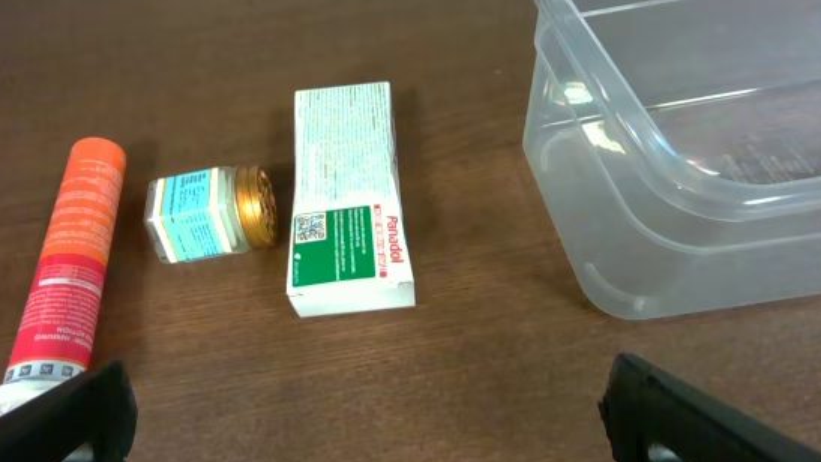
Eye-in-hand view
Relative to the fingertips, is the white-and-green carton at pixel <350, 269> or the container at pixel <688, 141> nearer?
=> The white-and-green carton
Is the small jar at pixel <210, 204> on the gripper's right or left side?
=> Left
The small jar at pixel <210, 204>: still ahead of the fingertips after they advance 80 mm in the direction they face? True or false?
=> True
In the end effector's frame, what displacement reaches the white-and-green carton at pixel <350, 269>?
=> Left by 9 mm, then down by 36 mm, then forward by 97 mm
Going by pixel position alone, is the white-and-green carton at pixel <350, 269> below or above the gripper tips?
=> Above
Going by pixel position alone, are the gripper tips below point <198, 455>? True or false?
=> False
